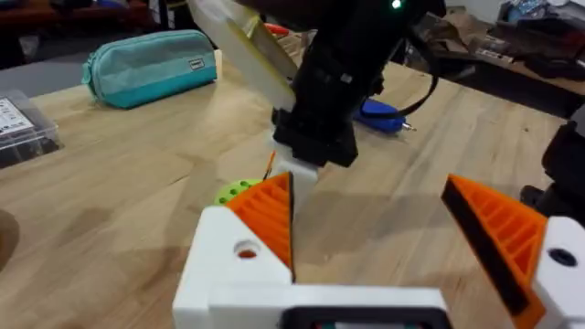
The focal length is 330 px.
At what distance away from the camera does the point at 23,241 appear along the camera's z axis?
32.2cm

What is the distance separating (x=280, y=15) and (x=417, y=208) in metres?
0.322

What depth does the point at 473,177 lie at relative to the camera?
0.514m

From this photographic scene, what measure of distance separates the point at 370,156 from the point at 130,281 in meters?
0.371

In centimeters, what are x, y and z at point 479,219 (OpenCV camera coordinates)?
(7.8, 2.1, 13.7)

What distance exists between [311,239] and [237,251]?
0.891ft

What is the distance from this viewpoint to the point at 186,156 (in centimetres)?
46.1

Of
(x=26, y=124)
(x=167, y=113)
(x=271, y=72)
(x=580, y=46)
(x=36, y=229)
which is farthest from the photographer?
(x=580, y=46)

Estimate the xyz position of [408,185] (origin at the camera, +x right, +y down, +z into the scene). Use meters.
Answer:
(0.169, 0.026, 0.475)

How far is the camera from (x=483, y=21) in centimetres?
133.3

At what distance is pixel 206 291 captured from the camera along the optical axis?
3.63 inches

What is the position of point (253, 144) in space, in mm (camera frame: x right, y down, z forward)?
(-55, -35, 504)

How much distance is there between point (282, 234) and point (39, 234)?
32.3 cm

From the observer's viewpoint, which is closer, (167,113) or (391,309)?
(391,309)

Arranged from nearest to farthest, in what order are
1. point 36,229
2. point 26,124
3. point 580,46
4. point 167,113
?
point 36,229
point 26,124
point 167,113
point 580,46

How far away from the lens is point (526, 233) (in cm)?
12.3

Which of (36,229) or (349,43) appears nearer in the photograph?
(349,43)

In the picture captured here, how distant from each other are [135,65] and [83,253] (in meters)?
0.322

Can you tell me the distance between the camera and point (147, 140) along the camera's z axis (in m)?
0.481

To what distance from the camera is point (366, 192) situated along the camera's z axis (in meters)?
0.452

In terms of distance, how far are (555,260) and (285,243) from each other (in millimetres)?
90

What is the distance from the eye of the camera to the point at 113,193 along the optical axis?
38.8 cm

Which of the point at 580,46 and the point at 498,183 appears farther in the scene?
the point at 580,46
